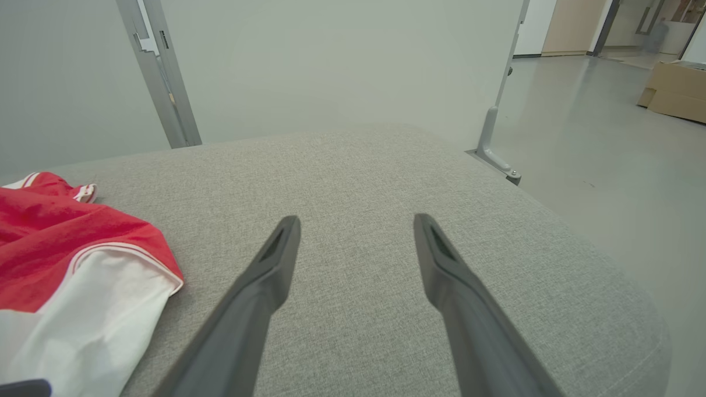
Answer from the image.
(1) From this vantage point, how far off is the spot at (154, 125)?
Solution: About 67.3 cm.
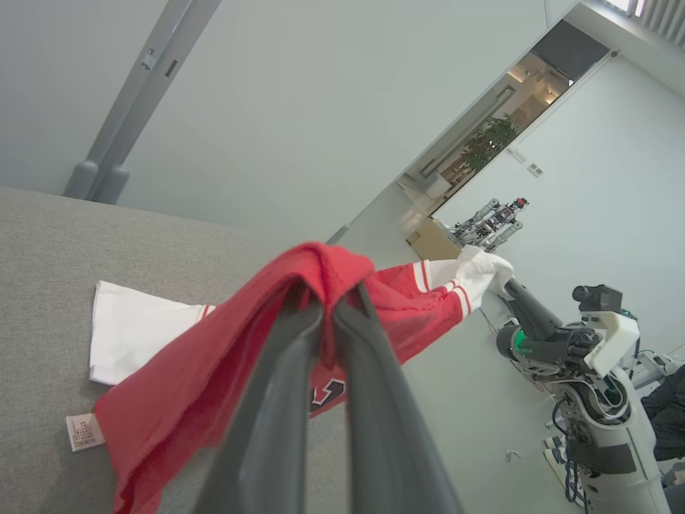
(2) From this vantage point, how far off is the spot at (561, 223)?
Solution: About 352.3 cm.
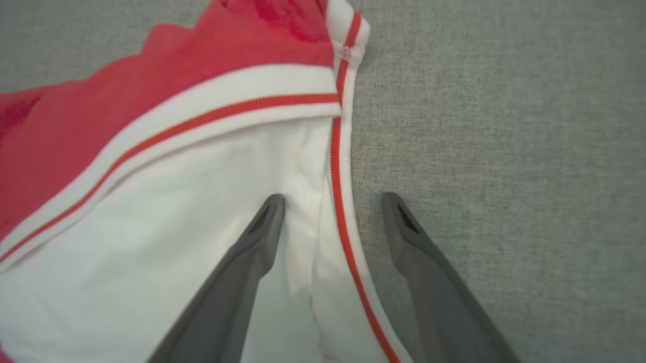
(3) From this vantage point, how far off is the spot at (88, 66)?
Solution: About 12.7 cm.
